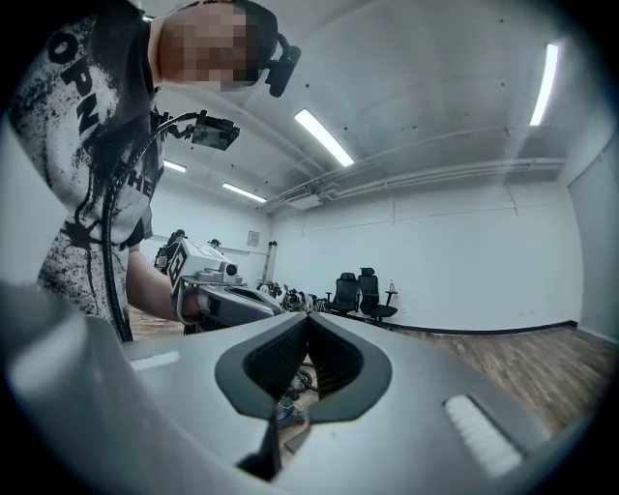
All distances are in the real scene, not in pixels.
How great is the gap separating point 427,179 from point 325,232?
2703 millimetres

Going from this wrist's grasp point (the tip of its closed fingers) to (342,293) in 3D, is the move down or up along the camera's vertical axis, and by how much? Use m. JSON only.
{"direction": "down", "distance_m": 1.030}

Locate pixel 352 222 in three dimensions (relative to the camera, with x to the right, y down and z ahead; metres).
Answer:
(1.036, -0.502, 3.464)

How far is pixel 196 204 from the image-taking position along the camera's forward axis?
12.251 ft

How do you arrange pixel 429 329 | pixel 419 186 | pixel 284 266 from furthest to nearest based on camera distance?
pixel 284 266 → pixel 419 186 → pixel 429 329

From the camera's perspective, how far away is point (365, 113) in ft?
6.01

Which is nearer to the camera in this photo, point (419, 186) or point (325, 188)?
point (419, 186)

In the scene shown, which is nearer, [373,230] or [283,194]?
[373,230]

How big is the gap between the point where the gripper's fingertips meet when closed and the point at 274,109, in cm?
289.1

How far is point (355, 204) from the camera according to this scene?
352.7cm

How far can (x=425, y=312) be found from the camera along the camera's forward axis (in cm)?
201.2

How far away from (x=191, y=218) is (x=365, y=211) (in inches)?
191.12

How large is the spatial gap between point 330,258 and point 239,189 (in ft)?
10.11

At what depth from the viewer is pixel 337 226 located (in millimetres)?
3736

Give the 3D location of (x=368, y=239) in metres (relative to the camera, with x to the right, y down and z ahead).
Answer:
(1.300, -0.090, 3.090)

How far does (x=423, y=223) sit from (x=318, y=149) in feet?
8.32

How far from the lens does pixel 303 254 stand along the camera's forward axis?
429.9 cm

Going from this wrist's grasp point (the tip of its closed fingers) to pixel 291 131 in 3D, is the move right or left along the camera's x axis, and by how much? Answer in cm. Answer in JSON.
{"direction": "left", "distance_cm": 33.2}

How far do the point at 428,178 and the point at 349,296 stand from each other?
2908 millimetres

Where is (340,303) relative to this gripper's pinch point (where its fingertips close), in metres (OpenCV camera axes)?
(0.662, 1.222, 2.832)

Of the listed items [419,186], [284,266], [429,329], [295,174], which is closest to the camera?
[429,329]

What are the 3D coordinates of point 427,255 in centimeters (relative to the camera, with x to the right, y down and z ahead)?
(213.8, 22.5, 222.0)

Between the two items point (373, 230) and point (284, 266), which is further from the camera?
point (284, 266)

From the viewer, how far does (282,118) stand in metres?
2.01

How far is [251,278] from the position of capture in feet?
16.31

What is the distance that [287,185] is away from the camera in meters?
3.77

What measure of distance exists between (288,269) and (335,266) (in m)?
1.70
